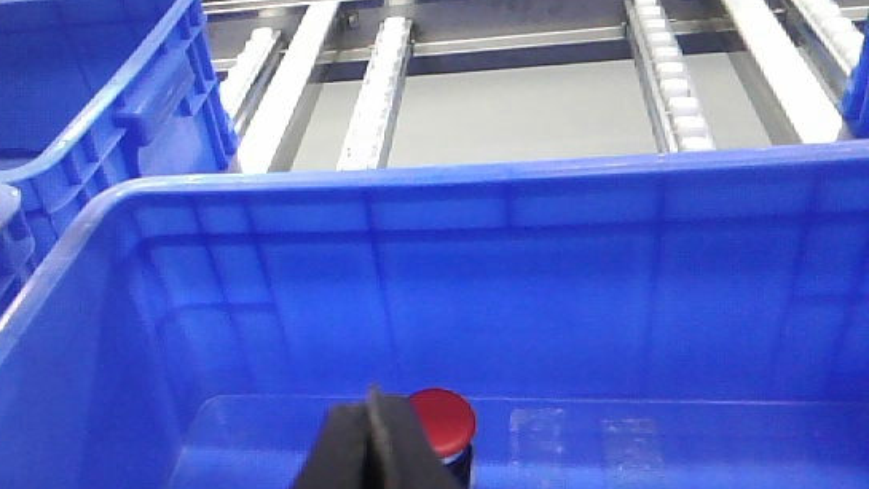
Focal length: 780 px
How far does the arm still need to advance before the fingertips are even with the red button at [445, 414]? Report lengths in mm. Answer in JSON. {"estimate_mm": 214}
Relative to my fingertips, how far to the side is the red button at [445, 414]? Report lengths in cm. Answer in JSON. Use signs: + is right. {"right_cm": 4.0}
